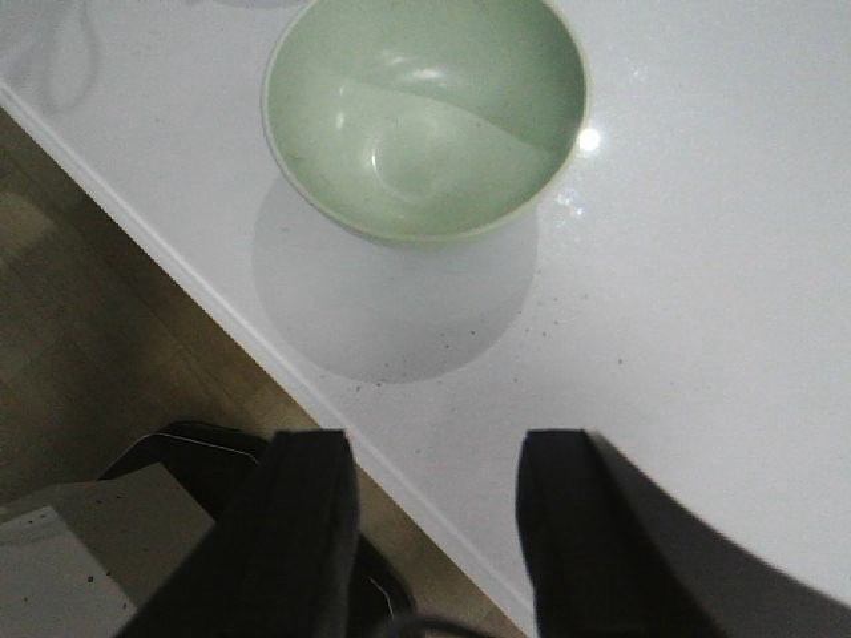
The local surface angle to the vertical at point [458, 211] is 61 degrees.
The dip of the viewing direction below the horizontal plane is 74 degrees.
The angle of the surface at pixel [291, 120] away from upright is 20 degrees.
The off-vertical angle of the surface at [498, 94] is 45 degrees.
